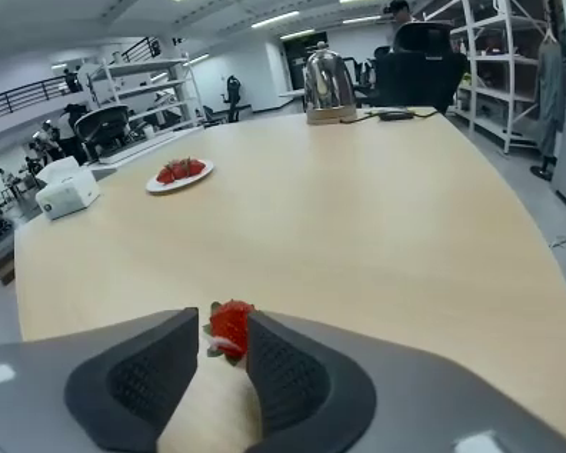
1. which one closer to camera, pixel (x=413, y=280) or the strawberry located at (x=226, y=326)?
strawberry located at (x=226, y=326)
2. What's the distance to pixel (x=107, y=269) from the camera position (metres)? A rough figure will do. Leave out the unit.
0.2
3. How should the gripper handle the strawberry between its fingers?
Close the fingers gently and use only light pressure, since the soft fruit bruises easily.
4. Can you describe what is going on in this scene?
A gripper is positioned at a light wooden table with a red strawberry between its two dark fingers. Farther back on the table are a white plate of strawberries, a shiny metal kettle and a white appliance. The background is a large indoor workspace with chairs, shelves and ceiling lights.
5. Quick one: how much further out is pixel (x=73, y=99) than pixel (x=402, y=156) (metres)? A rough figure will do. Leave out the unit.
3.7
